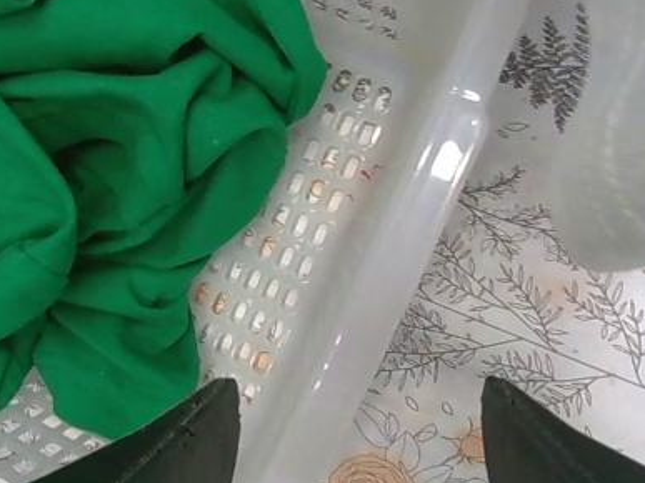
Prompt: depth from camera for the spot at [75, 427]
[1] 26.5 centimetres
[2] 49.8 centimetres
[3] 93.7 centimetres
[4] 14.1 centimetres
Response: [1] 26.5 centimetres

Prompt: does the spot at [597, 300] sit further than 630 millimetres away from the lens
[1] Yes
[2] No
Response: [2] No

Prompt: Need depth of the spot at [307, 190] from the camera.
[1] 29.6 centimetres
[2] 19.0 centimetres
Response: [1] 29.6 centimetres

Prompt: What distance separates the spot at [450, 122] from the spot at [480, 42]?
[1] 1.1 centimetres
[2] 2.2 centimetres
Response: [2] 2.2 centimetres

